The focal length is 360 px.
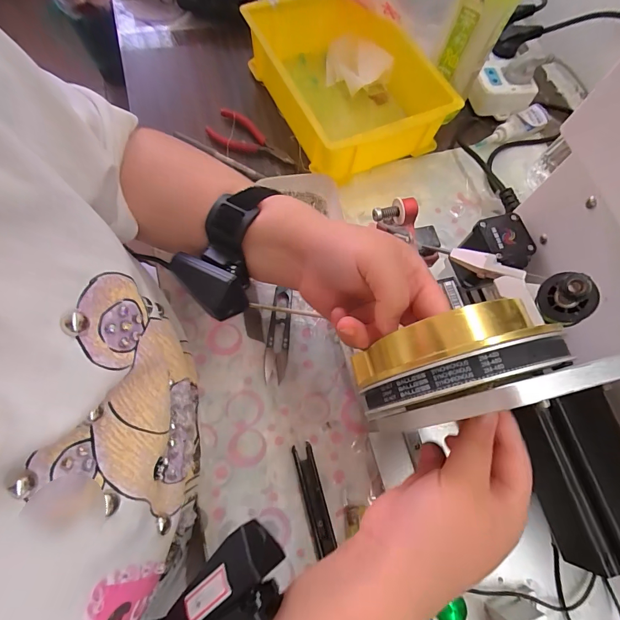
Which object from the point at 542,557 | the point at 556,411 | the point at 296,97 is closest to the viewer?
the point at 556,411

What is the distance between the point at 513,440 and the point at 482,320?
7.5cm

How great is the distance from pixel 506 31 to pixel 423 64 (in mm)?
144

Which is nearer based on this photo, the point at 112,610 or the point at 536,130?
the point at 112,610

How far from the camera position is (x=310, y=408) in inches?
13.86

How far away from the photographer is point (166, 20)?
0.519 m

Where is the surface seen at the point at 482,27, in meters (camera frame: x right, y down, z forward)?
(0.183, -0.300, 0.383)

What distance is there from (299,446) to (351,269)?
0.642ft

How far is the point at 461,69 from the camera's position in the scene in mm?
430

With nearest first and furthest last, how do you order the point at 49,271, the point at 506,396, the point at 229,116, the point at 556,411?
the point at 506,396
the point at 49,271
the point at 556,411
the point at 229,116

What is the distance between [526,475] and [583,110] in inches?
8.70

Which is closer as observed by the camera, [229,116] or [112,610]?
[112,610]

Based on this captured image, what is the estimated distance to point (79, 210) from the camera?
0.203 metres

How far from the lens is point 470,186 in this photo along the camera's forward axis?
45.7 cm

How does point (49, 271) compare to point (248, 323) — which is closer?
point (49, 271)

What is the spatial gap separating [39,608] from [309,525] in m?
0.207

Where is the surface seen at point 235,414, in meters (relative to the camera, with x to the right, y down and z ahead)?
(-0.072, 0.100, 0.347)

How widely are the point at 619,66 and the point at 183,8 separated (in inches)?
22.03

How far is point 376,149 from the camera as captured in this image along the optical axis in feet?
1.317

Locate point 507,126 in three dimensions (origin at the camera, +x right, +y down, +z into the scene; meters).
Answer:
(0.260, -0.242, 0.477)

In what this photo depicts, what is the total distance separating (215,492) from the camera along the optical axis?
32.1 centimetres

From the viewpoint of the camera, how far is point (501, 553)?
182 mm

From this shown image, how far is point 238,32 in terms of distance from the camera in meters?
0.504
